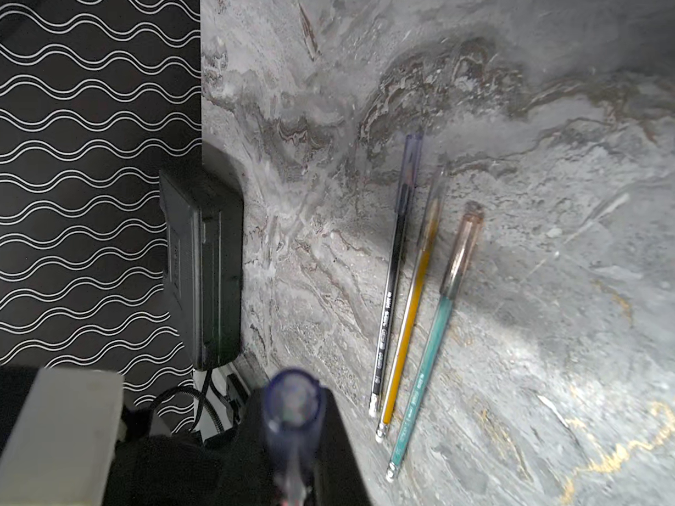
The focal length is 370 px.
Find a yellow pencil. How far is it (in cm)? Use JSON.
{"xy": [427, 235], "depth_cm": 21.8}
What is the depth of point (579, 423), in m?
0.17
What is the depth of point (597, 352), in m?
0.16
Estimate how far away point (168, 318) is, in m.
0.69
